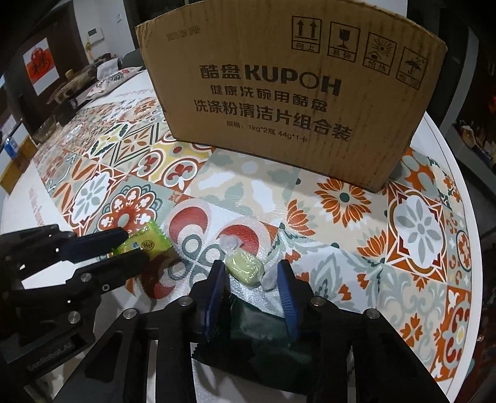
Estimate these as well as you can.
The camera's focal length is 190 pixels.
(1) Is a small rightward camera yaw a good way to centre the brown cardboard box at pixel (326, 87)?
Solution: Yes.
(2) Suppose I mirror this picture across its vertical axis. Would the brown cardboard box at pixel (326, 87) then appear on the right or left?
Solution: Left.
